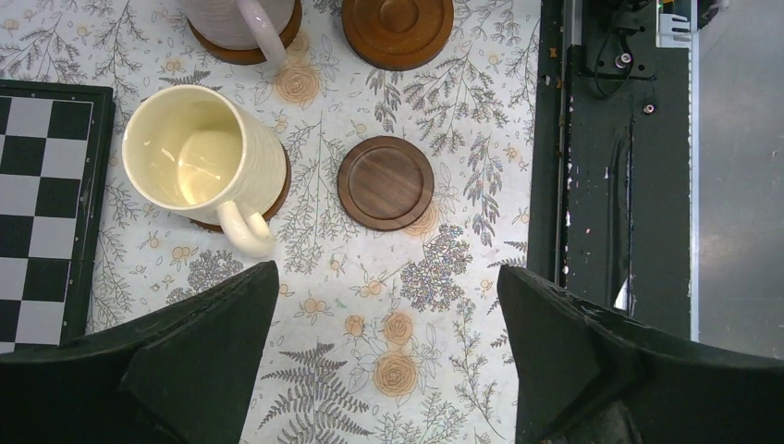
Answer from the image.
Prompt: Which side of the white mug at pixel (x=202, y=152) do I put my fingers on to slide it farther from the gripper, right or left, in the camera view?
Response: right

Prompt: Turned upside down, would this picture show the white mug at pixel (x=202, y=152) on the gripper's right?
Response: yes

